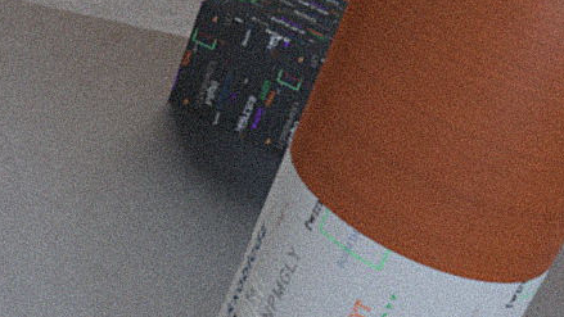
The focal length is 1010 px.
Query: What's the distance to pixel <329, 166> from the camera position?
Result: 27.9 cm.
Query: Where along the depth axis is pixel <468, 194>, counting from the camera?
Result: 26.1 cm.
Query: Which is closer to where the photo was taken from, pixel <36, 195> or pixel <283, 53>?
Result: Pixel <36, 195>.
